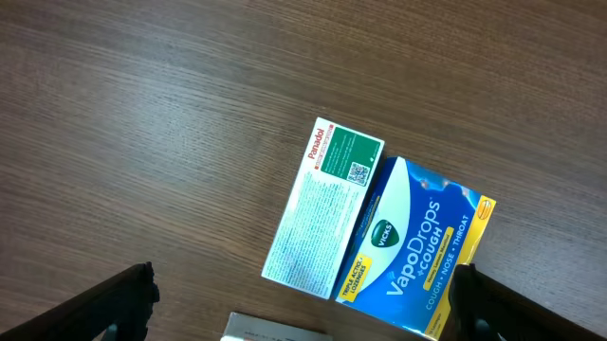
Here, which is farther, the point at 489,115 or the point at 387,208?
the point at 489,115

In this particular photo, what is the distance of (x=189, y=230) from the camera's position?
0.236 metres

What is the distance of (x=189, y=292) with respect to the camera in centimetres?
23.4

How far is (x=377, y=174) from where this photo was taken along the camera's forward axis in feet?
0.783

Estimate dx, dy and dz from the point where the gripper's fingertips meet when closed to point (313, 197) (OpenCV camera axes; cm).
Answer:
(0.8, -1.5, 12.1)

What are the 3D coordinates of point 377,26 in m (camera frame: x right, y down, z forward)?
(0.060, -0.117, 0.249)

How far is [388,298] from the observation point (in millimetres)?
214

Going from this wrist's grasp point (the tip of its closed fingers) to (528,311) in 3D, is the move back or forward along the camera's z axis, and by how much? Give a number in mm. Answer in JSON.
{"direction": "back", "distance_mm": 30}

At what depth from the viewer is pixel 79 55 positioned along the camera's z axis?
0.235 meters

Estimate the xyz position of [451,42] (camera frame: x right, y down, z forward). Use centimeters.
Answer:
(12.2, -10.7, 25.1)

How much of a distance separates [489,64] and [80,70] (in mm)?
327

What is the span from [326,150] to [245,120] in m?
0.070

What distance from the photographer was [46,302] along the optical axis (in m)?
0.228

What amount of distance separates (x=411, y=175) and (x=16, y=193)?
29.3 cm

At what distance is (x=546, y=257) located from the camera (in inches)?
9.84

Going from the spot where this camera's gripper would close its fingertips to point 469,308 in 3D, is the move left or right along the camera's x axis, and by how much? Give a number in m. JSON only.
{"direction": "right", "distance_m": 0.047}

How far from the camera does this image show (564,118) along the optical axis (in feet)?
0.835

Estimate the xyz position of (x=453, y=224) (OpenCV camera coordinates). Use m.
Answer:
(0.107, 0.038, 0.218)

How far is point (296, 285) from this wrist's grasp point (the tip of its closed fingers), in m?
0.128

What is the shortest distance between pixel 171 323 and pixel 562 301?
1.030 ft

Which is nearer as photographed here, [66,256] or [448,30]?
[66,256]

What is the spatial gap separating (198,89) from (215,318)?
17.8 centimetres

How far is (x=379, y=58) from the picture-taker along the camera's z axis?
248 mm

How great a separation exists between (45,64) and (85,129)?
59mm

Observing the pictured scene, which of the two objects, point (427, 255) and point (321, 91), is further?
point (321, 91)
